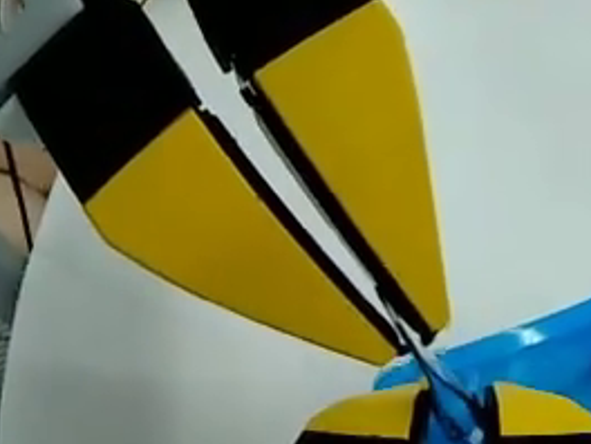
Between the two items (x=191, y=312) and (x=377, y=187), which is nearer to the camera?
(x=377, y=187)

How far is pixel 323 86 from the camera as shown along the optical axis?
0.199 feet

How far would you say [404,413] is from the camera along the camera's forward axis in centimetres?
9.0

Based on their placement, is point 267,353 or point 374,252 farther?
point 267,353

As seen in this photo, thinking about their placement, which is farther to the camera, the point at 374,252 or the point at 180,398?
the point at 180,398

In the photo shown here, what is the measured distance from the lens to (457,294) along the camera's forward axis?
22.5 cm

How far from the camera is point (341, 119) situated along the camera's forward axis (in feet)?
0.20

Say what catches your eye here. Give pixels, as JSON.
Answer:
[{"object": "thin dark tweezers", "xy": [428, 364]}]

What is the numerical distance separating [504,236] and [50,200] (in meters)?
0.32

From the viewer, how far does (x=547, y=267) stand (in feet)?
0.73

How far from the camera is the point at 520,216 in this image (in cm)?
25.1

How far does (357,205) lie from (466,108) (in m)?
0.30

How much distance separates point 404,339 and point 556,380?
0.14 m

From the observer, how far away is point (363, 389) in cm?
20.1

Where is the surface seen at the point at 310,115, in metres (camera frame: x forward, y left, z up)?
(0.062, -0.002, 0.014)

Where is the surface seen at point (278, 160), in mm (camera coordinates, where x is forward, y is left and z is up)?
(320, 12, 41)

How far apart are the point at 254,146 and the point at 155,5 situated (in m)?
0.40

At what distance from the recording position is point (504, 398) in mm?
90
